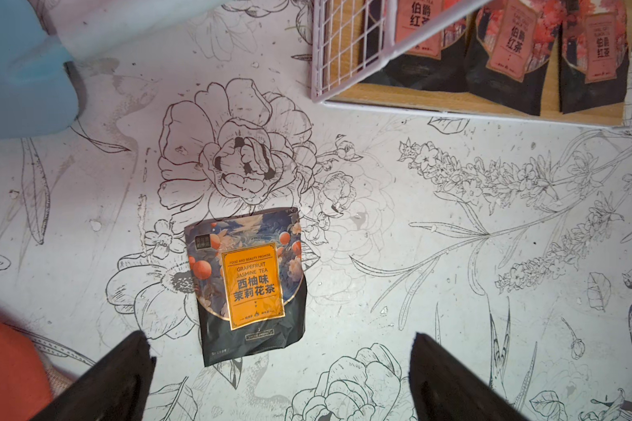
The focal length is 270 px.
Q: State the distance between the gripper fingertips and the eighth tea bag at 595,60. Answer in mm.
A: 325mm
